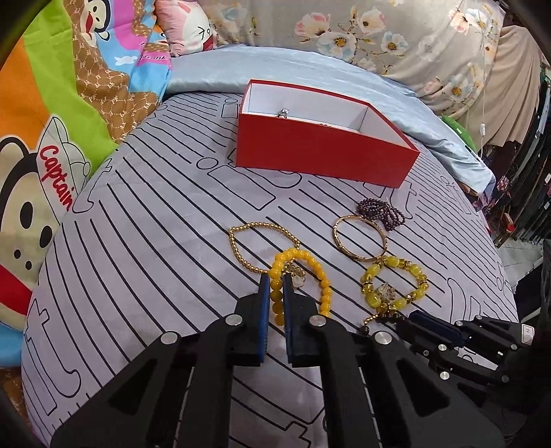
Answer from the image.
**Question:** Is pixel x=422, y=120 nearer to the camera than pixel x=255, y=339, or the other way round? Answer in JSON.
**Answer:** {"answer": "pixel x=255, y=339"}

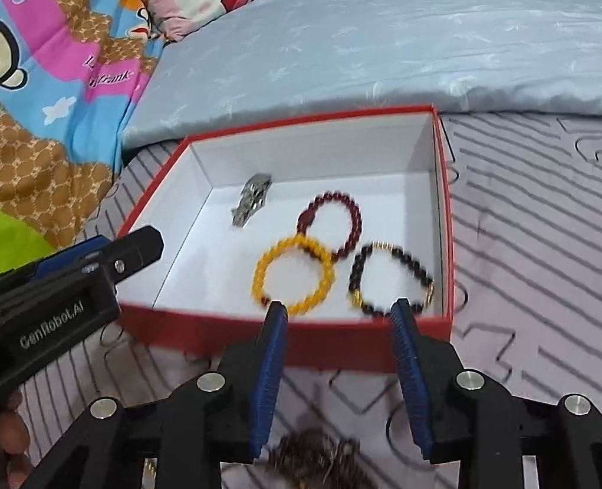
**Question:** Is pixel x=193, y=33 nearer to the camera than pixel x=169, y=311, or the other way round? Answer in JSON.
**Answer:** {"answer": "pixel x=169, y=311"}

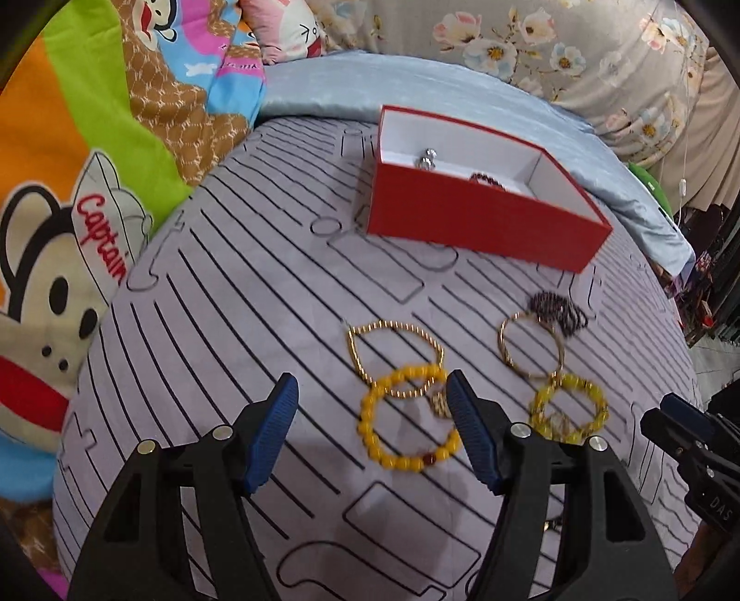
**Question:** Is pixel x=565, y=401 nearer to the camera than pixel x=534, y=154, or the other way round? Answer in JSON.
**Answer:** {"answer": "pixel x=565, y=401"}

